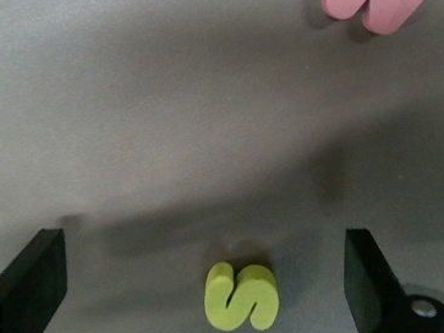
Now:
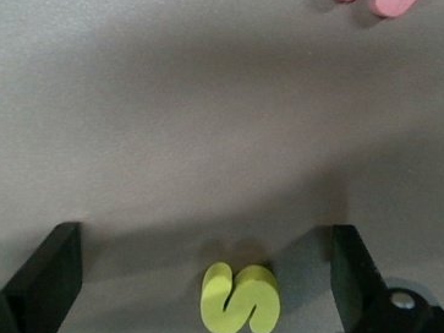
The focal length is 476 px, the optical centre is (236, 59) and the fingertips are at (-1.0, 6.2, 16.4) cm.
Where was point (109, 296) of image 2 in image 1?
[105, 286]
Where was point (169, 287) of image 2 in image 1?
[168, 277]
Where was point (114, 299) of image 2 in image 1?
[111, 288]
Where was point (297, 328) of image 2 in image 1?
[295, 322]
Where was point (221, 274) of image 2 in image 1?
[223, 273]
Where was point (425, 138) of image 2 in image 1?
[419, 132]
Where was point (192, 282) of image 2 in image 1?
[195, 278]
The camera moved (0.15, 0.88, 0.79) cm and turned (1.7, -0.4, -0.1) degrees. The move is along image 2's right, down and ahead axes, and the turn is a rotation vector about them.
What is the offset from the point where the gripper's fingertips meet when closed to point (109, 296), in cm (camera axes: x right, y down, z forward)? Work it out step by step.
Same point in image 1: (105, 286)
Lens distortion: small
Corrected for the turn = (105, 286) rotated by (-1.7, 0.4, 0.1) degrees = (106, 303)
Parallax in y = 303 - 296 = 7 px, too small to triangulate
Estimated depth ≈ 14.8 cm
Right of the camera = (x - centre x) · depth / focal length = (109 - 236) · 14.8 / 476 = -3.9 cm
Down from the camera = (y - centre y) · depth / focal length = (296 - 59) · 14.8 / 476 = 7.4 cm
Offset = (right, down, depth) - fingertips = (-3.9, 7.4, 14.8) - (-1.0, 6.2, 16.4) = (-2.9, 1.2, -1.6) cm
Would the fingertips close on that exact spot? maybe
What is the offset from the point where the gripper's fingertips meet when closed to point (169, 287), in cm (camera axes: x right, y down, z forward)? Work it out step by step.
Same point in image 1: (168, 277)
Lens distortion: small
Corrected for the turn = (168, 277) rotated by (-1.7, 0.4, 0.1) degrees = (170, 294)
Parallax in y = 294 - 287 = 7 px, too small to triangulate
Estimated depth ≈ 14.9 cm
Right of the camera = (x - centre x) · depth / focal length = (169 - 236) · 14.9 / 476 = -2.1 cm
Down from the camera = (y - centre y) · depth / focal length = (287 - 59) · 14.9 / 476 = 7.1 cm
Offset = (right, down, depth) - fingertips = (-2.1, 7.1, 14.9) - (-1.0, 6.2, 16.4) = (-1.1, 0.9, -1.5) cm
Would the fingertips close on that exact spot? yes
